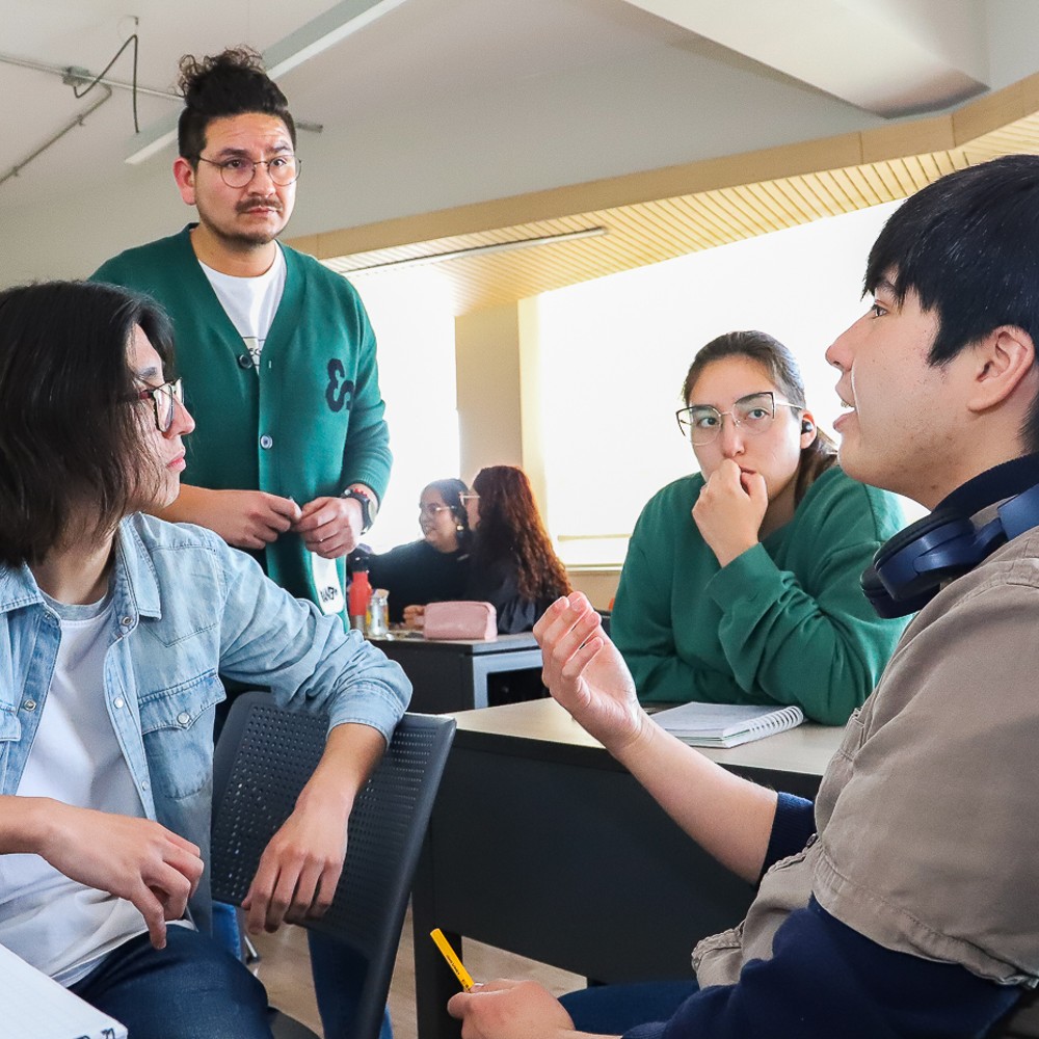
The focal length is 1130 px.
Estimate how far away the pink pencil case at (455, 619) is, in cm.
385.4
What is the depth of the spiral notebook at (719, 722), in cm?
152.9
